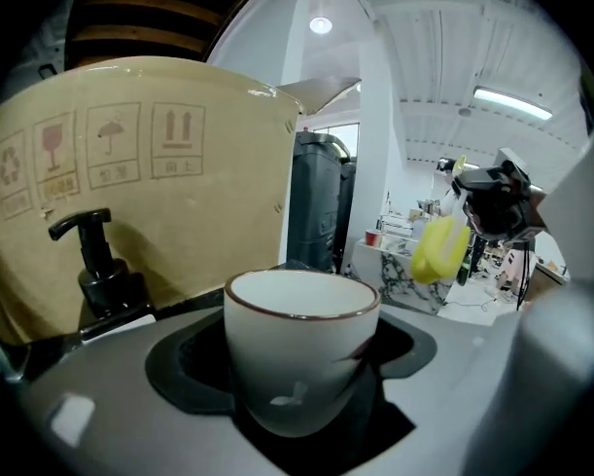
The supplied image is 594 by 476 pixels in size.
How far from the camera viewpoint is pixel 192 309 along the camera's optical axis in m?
0.154

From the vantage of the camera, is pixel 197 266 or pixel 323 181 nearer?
pixel 197 266

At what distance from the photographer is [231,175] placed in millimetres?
151

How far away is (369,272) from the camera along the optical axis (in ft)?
2.035

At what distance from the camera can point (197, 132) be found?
104mm

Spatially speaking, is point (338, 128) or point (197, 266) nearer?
point (197, 266)

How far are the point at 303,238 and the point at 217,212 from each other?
0.659 m

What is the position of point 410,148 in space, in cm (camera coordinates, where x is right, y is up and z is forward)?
(314.9, 245.7, 306.2)

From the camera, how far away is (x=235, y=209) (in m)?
0.174

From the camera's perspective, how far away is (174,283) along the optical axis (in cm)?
14.5

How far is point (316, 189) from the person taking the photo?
748 millimetres

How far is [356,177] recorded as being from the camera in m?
1.053

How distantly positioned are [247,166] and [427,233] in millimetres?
227

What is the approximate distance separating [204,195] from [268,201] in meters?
0.093

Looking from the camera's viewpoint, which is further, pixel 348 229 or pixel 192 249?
pixel 348 229

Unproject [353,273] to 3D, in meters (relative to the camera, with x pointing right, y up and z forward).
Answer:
(0.273, -0.170, 0.675)

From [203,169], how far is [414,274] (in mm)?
253

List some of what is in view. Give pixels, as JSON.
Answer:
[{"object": "cup", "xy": [298, 351]}, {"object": "pump dispenser", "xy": [98, 264]}, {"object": "brush", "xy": [437, 248]}]
